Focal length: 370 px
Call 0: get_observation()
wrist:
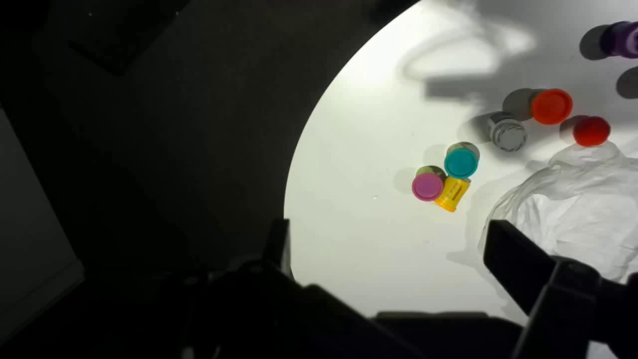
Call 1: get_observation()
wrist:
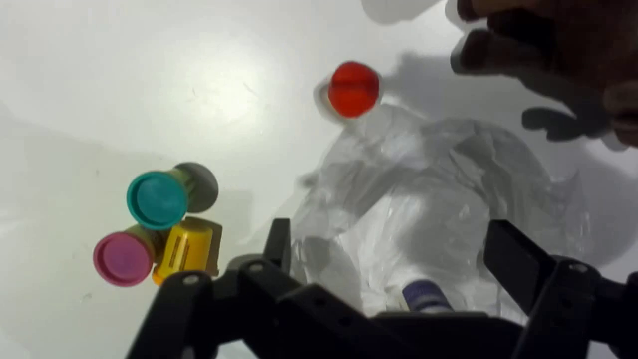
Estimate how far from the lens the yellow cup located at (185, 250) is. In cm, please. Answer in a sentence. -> It's 33.9 cm away.
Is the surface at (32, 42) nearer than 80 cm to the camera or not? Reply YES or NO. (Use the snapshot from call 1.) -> YES
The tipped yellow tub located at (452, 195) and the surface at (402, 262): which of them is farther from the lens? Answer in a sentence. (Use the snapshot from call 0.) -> That would be the surface at (402, 262).
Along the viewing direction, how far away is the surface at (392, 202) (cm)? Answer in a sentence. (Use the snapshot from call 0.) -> I'd estimate 70.3 cm.
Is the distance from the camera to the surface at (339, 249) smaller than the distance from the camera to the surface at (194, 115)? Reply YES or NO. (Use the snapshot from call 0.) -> YES
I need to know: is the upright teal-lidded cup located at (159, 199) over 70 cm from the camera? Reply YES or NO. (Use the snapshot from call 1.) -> NO
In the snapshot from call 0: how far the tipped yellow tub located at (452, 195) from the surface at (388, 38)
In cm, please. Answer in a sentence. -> That's roughly 28.1 cm.
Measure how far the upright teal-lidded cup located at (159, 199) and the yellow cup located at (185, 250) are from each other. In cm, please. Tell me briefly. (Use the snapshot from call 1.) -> Looks like 5.4 cm.
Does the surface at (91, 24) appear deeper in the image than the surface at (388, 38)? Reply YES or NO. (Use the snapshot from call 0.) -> YES
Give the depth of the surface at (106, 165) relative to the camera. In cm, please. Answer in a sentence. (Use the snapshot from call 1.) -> I'd estimate 36.4 cm.
